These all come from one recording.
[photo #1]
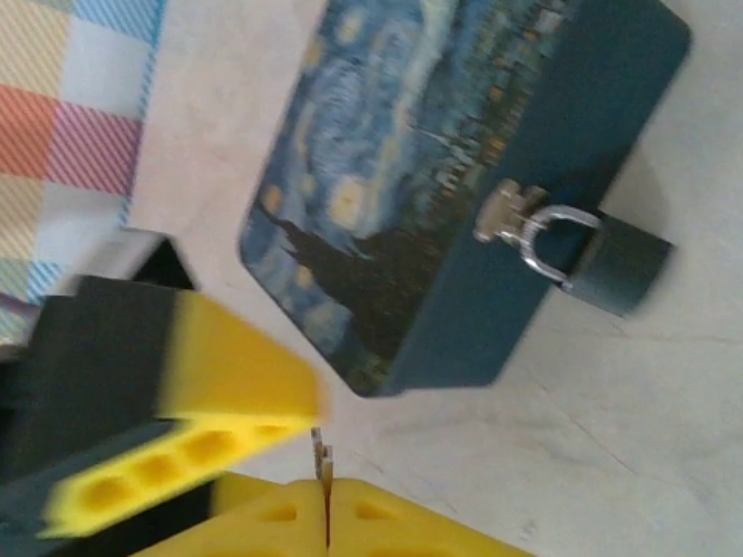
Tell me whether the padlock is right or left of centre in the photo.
right

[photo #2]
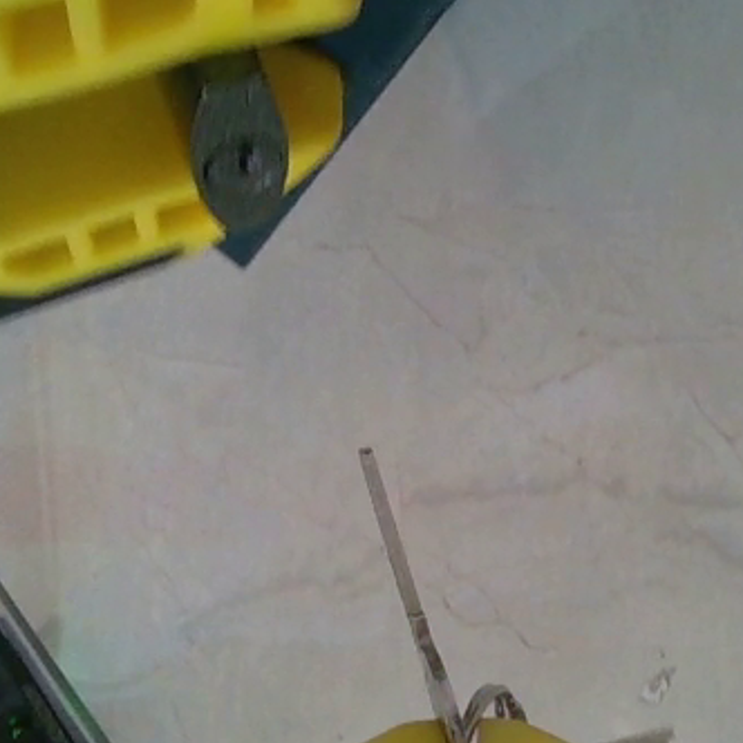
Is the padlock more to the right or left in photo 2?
left

